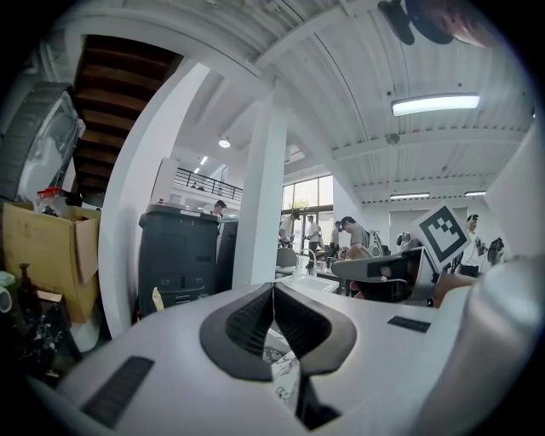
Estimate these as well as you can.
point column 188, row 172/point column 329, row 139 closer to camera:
Point column 329, row 139.
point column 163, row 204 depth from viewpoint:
0.62 metres.
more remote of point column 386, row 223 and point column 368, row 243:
Point column 386, row 223.
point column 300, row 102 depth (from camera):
1.25 metres.
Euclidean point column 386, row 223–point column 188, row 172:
8.68 metres.
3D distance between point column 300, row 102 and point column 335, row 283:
2.13 metres.
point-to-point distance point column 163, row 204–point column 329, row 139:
2.42 metres.
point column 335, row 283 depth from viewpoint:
1.17 metres.
